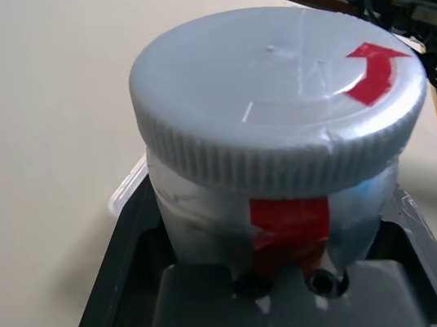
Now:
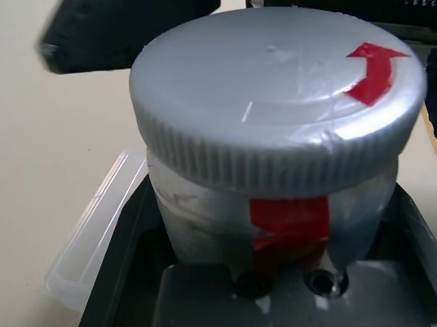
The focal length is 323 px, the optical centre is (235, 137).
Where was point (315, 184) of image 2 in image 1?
on the gripper
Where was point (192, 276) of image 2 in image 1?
on the gripper
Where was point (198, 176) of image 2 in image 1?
on the gripper
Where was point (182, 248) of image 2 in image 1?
on the gripper
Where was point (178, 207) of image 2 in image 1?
on the gripper
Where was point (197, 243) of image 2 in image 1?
on the gripper
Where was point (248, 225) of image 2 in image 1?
on the gripper
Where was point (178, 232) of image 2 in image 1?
on the gripper
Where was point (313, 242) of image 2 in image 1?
on the gripper
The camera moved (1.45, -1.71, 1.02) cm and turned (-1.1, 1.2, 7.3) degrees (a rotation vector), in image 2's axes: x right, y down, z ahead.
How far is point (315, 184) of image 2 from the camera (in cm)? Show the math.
In image 1: it moves with the camera, so can't triangulate
Depth ≈ 5.8 cm
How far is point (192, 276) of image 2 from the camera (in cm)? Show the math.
In image 1: it moves with the camera, so can't triangulate
Depth ≈ 6.1 cm
